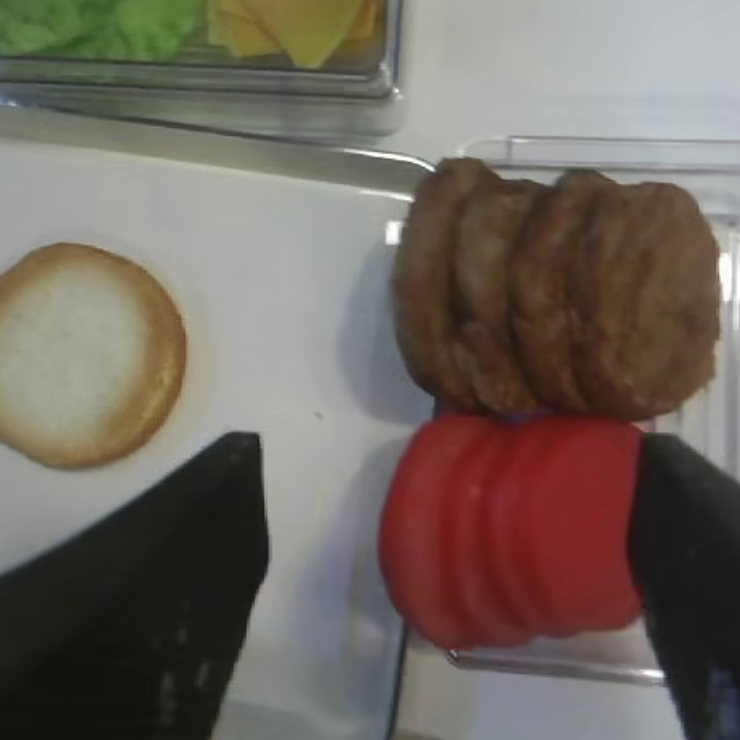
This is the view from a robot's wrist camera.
1. Determine if the brown patties @ <559, 292> is positioned left of the end effector. Write 1 for yes and 0 for no.
0
2. find the forward offset of the brown patties @ <559, 292> from the fingertips along the approach axis
In centimetres, please. Tell me briefly.
Roughly 15.4 centimeters.
3. Figure out the distance from the fingertips to the red tomato slices @ <511, 524>. In centimetres, please. Tell me briefly.
My estimate: 16.1 centimeters.
